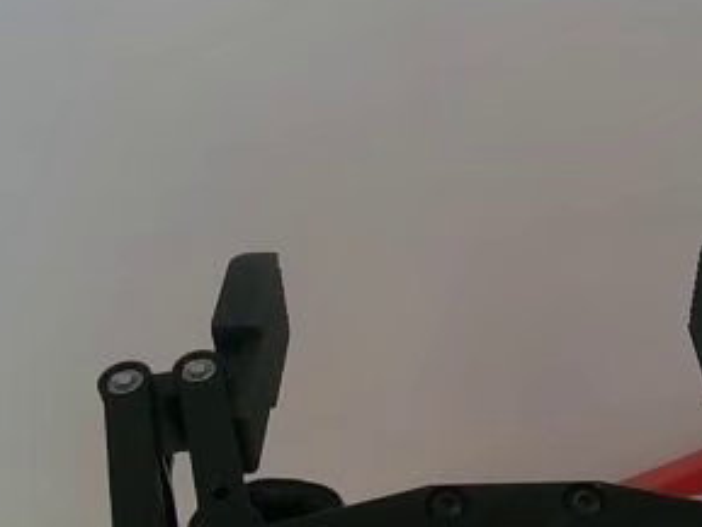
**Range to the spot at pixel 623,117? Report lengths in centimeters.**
Estimated at 48.7 cm.

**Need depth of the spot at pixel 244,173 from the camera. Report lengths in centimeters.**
It's roughly 44.7 cm from the lens.

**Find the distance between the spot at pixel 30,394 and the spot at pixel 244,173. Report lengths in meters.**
Looks like 0.136 m.

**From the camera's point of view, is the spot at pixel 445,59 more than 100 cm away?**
No

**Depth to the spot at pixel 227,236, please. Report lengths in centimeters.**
Roughly 45.7 cm from the viewpoint.

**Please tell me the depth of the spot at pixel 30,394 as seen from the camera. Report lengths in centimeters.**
Its depth is about 45.3 cm.

